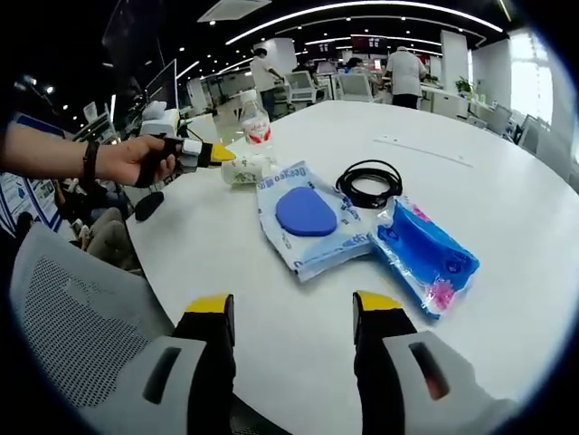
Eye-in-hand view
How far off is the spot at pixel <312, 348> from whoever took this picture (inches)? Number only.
5.6
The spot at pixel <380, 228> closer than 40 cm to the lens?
yep
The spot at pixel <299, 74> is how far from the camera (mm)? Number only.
2353
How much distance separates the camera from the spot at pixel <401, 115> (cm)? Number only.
63.8
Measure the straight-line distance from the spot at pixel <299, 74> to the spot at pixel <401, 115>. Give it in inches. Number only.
96.2
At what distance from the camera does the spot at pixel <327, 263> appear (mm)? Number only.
196
